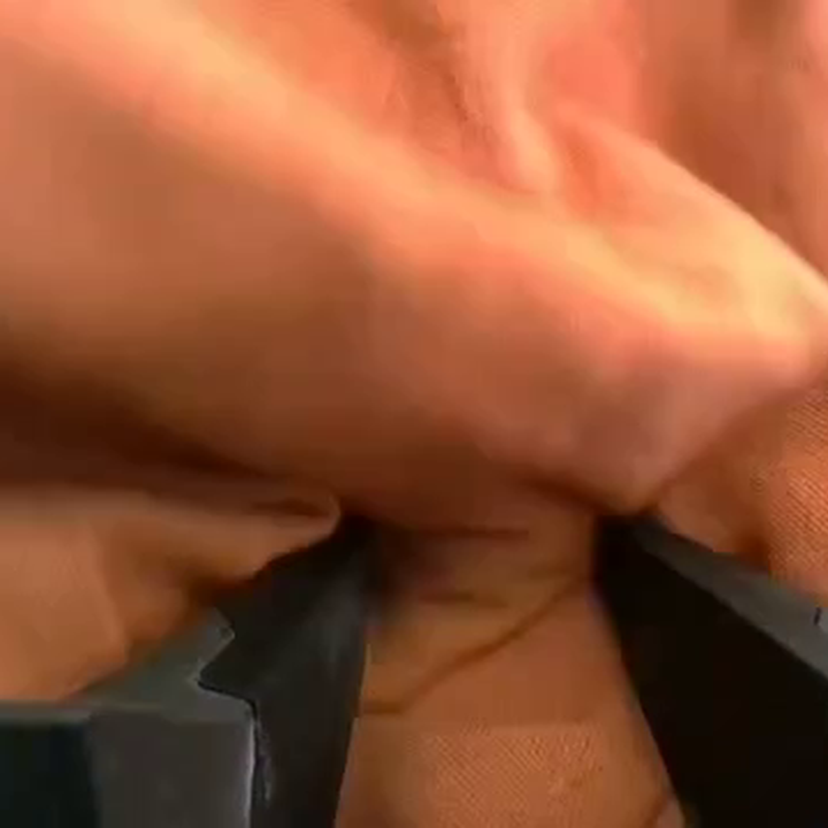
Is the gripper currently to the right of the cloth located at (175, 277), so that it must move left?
Yes.
